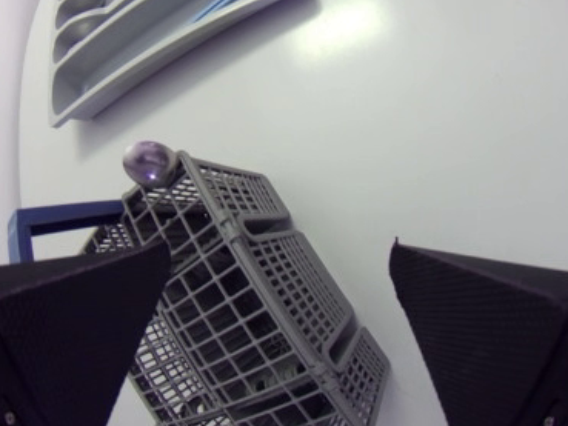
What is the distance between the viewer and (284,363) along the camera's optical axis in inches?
7.35

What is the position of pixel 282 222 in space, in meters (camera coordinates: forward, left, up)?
(0.304, 0.001, -0.008)

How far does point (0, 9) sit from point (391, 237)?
0.85 m

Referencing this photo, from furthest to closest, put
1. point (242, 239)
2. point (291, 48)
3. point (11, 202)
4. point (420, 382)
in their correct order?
point (11, 202)
point (291, 48)
point (420, 382)
point (242, 239)

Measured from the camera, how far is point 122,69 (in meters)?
0.32

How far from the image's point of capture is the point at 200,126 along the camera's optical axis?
343mm

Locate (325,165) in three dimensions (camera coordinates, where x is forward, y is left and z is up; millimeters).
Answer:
(295, -36, 40)

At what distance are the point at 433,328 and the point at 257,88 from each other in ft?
0.95

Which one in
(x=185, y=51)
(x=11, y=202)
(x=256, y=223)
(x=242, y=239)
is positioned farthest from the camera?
(x=11, y=202)

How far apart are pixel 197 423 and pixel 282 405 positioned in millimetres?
75

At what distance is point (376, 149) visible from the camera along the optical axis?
0.913 feet

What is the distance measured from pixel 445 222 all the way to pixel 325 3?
22.9 cm

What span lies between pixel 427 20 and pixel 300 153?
167 millimetres

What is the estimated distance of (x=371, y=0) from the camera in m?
0.27

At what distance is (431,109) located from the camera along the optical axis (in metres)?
0.26

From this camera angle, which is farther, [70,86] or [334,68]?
[70,86]

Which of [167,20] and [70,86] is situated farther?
[70,86]

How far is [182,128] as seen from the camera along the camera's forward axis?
0.35 meters

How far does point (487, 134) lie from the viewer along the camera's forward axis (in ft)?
0.80

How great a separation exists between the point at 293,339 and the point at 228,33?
0.30m

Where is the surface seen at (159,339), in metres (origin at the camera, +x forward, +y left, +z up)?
(0.219, 0.084, -0.089)

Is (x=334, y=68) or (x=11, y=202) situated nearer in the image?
(x=334, y=68)

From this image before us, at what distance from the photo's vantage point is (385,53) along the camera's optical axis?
0.27 meters
